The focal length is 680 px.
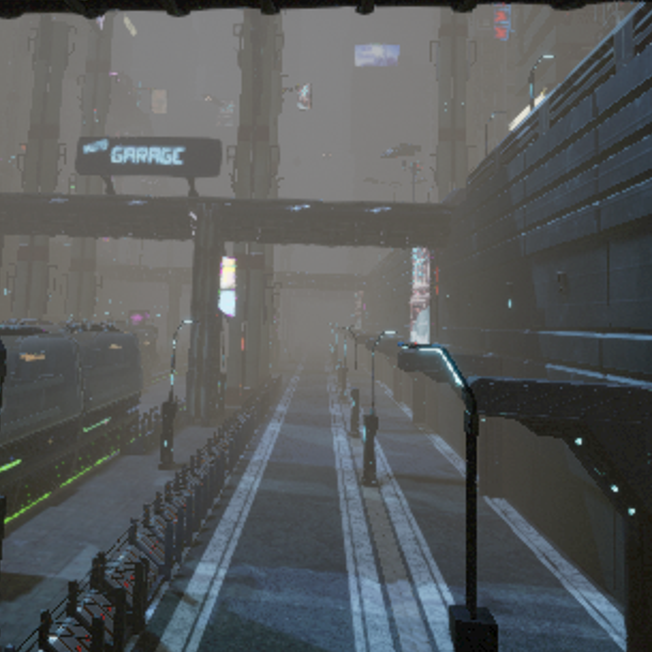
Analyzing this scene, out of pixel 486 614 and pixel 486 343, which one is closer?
pixel 486 614

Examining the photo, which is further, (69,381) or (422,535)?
(69,381)

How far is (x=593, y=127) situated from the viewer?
1799cm

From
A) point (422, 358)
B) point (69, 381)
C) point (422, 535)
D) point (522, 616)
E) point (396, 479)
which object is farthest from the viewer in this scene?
point (396, 479)

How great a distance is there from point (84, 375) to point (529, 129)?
18.8 metres

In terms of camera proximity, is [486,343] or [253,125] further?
[253,125]

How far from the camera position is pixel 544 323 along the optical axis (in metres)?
22.3

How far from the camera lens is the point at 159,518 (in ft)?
58.6

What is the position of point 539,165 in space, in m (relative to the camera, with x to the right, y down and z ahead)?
(6.61, -5.20, 22.35)

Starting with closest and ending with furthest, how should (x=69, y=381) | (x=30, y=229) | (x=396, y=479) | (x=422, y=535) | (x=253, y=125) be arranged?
(x=422, y=535) < (x=69, y=381) < (x=396, y=479) < (x=30, y=229) < (x=253, y=125)

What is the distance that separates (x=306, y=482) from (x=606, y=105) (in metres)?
16.3

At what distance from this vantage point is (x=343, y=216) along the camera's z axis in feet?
119

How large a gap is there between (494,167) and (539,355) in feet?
33.7

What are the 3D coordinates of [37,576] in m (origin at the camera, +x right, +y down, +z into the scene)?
(-6.42, 5.44, 15.24)

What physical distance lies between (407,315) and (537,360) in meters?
33.0

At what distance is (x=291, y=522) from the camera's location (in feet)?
69.5

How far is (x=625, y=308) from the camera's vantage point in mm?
16641

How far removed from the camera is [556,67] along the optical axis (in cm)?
5611

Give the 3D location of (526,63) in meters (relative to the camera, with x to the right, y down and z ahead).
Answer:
(18.36, -24.67, 64.09)

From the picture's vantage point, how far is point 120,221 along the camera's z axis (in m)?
36.2

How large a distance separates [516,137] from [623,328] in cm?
1134

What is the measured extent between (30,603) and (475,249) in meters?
22.7

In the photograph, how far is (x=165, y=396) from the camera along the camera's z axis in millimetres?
58022
